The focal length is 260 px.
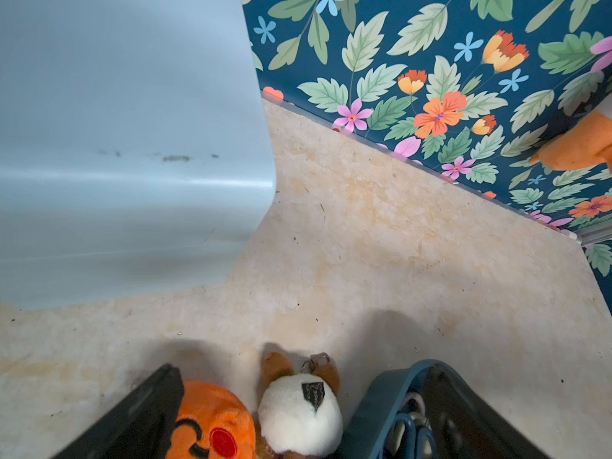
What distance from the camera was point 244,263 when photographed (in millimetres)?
264

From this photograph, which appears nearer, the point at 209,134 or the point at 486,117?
the point at 209,134

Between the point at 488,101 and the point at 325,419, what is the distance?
0.469 m

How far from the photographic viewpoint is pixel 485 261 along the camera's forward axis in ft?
1.474

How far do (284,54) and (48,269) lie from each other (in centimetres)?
34.7

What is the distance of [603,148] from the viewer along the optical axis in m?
0.350

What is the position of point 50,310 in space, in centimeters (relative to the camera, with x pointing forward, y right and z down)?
(18.9, -18.8, 5.6)

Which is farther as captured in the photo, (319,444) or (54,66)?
(319,444)

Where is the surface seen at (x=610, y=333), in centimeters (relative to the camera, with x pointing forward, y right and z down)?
(54.8, 66.0, 21.0)

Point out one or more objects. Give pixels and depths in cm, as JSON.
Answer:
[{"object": "box", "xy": [381, 405], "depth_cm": 21.5}, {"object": "pale blue block", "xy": [91, 139], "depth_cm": 8.5}]

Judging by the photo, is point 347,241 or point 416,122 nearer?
point 347,241

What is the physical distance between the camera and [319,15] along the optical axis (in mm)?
316

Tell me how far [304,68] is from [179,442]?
40.0 cm

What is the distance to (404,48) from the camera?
13.42 inches

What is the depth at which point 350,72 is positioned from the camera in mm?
368

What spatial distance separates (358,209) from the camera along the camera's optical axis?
14.35 inches

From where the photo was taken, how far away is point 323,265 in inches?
11.92

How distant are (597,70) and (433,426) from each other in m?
0.525
